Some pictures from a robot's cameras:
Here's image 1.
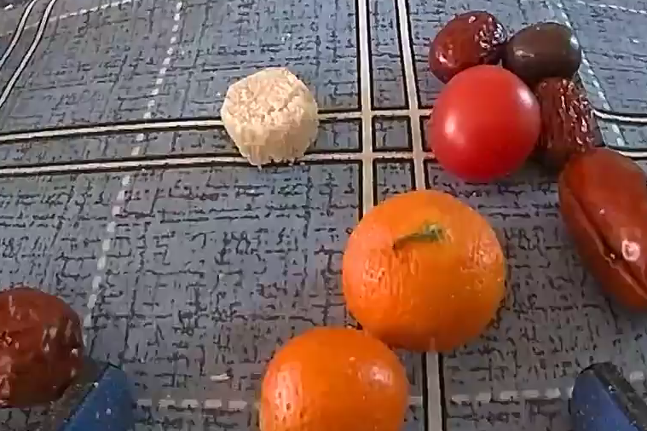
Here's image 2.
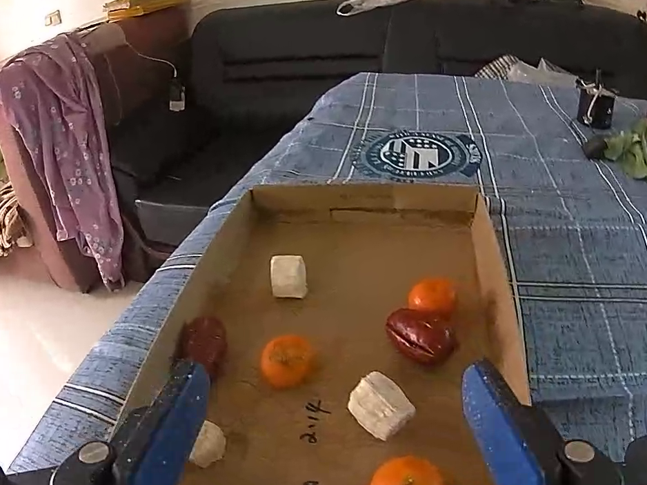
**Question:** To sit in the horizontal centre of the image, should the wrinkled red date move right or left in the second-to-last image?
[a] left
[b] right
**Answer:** b

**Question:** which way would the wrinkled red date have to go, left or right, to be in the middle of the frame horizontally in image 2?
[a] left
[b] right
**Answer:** a

